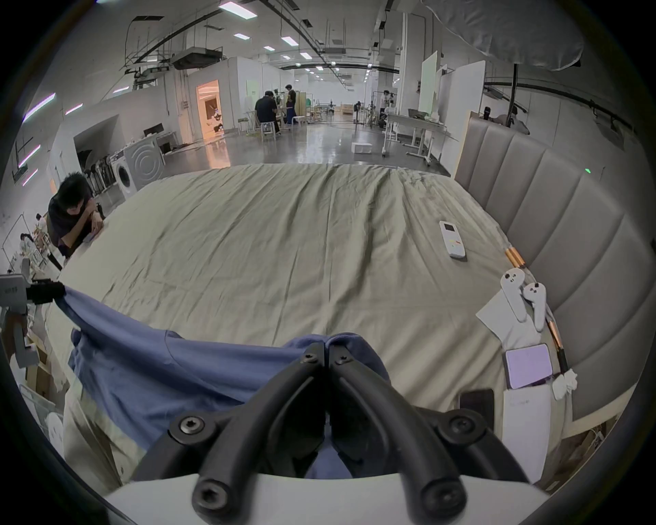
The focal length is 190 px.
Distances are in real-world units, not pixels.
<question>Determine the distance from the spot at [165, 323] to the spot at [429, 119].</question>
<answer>3.74 m</answer>
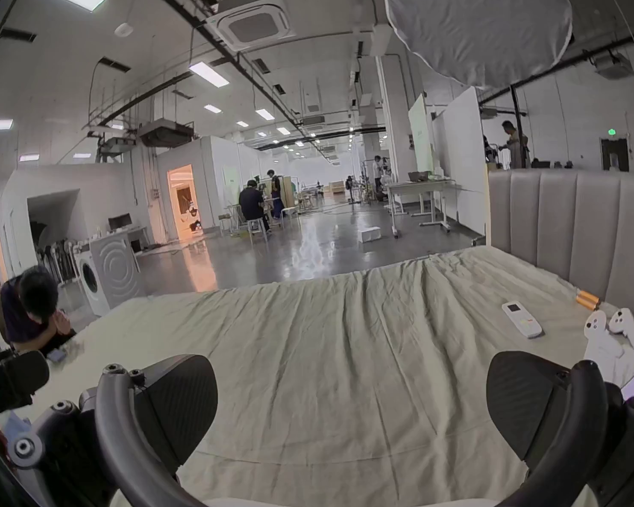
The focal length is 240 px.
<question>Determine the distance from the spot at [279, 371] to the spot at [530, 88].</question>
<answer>9.95 m</answer>
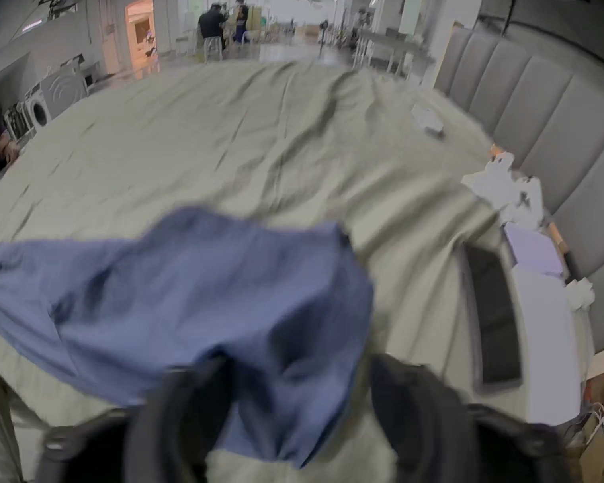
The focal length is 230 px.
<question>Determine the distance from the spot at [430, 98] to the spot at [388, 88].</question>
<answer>0.18 m</answer>
